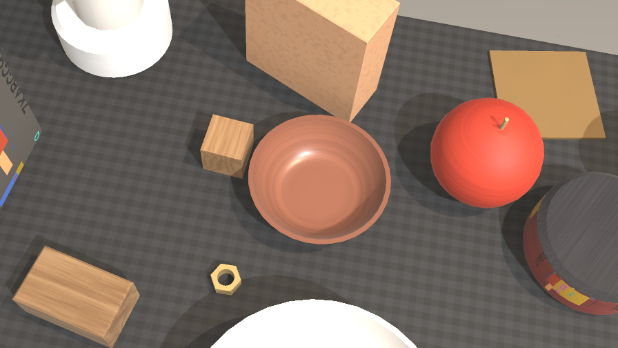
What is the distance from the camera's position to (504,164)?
0.42 metres

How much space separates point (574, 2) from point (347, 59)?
1.17m

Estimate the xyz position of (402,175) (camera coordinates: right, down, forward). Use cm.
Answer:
(6.2, 0.1, 48.1)

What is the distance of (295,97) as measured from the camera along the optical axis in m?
0.50

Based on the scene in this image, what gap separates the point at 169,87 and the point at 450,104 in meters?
0.20

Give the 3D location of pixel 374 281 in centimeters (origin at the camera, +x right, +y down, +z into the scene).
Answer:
(4.0, 6.7, 44.7)

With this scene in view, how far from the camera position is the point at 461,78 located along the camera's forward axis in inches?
20.38

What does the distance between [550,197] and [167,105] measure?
10.13 inches

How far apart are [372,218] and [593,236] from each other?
13.3 centimetres

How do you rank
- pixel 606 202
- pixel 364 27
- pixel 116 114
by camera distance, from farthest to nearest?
1. pixel 116 114
2. pixel 606 202
3. pixel 364 27

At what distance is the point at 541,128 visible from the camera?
501 millimetres

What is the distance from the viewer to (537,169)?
43.6 cm

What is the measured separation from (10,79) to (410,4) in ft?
3.61

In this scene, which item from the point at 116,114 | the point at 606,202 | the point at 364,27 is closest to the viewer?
the point at 364,27

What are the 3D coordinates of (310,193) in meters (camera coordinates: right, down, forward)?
(0.001, 0.013, 0.466)

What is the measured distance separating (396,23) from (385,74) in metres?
0.05

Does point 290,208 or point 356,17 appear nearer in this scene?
point 356,17

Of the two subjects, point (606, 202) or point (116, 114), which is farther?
point (116, 114)

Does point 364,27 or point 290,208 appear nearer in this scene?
point 364,27

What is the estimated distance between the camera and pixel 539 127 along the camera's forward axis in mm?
501

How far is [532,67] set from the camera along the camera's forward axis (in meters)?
0.52

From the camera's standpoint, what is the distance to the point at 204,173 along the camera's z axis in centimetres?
47.2

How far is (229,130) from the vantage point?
45.6 cm
